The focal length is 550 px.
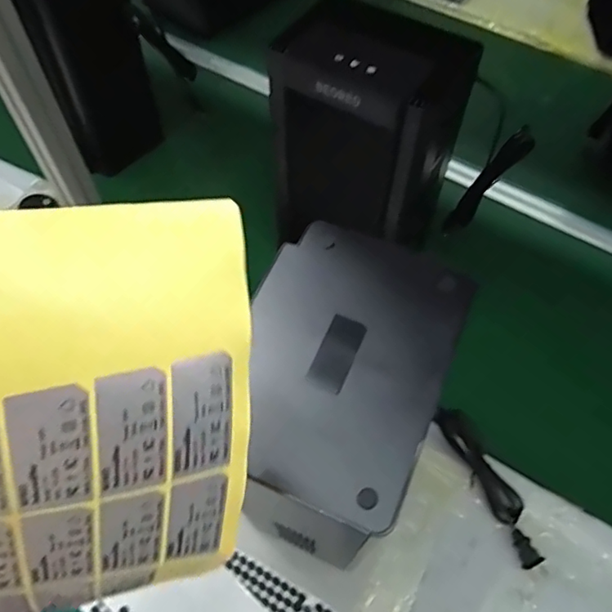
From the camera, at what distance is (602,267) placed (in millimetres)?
919

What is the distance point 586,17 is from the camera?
1136 mm

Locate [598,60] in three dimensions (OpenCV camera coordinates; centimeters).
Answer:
(57.3, -48.1, 106.4)

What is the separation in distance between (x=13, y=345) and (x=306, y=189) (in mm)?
529

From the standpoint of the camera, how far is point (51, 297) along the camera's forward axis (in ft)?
0.593

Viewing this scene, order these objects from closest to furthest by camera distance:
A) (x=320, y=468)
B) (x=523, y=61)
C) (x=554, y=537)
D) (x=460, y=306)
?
(x=320, y=468) → (x=460, y=306) → (x=554, y=537) → (x=523, y=61)

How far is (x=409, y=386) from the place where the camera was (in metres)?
0.354

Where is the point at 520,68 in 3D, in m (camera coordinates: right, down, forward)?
(0.428, -0.476, 1.090)

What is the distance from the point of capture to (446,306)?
385mm

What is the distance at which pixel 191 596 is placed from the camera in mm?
603

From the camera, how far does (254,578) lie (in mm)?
614

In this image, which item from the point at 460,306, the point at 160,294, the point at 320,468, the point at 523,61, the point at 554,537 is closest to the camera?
the point at 160,294

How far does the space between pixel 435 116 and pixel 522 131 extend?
0.390 feet

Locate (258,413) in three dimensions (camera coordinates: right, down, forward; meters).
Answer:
(-0.030, 0.068, 0.350)

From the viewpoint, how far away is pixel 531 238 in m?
0.923

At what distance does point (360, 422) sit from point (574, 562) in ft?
1.438

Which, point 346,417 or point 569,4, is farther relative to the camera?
point 569,4

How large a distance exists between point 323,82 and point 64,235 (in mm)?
438

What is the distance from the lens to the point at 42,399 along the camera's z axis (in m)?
0.174

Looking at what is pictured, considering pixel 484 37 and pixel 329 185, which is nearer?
pixel 329 185

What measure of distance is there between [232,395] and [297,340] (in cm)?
16.0

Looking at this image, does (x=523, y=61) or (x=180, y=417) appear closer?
(x=180, y=417)

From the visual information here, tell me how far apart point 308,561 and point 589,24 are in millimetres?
1163
